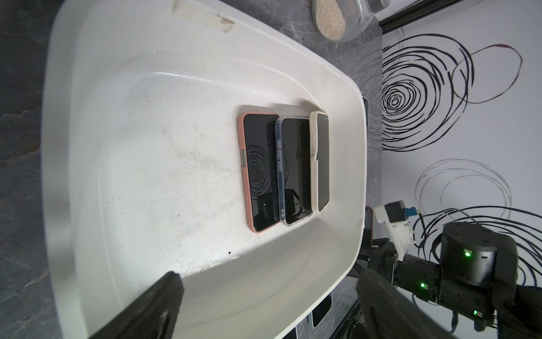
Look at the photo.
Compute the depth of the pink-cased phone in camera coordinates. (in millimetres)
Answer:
231 mm
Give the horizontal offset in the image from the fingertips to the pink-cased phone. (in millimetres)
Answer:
left by 33 mm
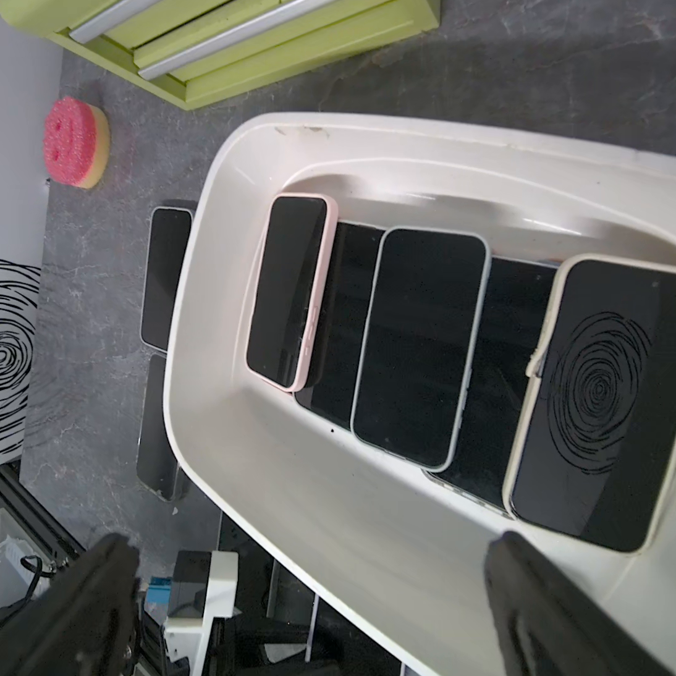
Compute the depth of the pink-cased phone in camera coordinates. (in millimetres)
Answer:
323 mm
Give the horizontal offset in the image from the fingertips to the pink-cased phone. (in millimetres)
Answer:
right by 12 mm
